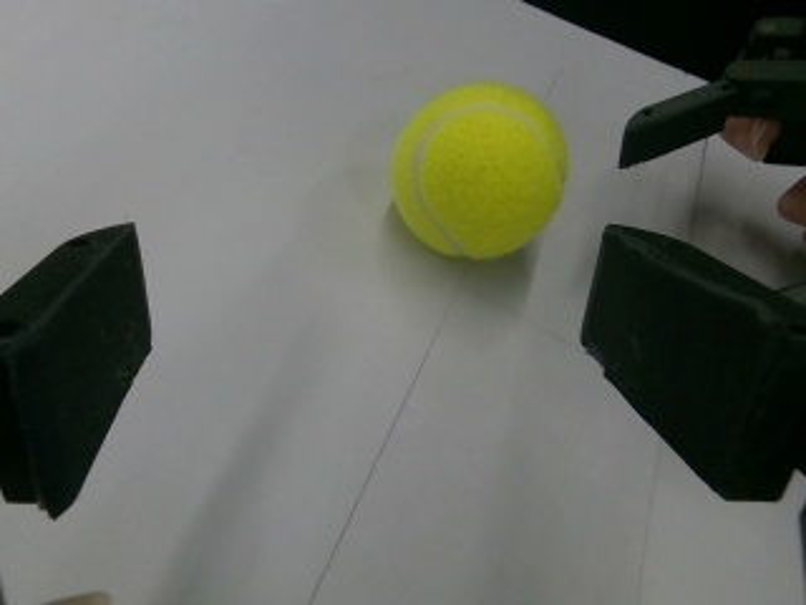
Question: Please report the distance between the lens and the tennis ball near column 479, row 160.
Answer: Its depth is about 18.3 centimetres.

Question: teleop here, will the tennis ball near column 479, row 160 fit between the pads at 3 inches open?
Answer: Yes

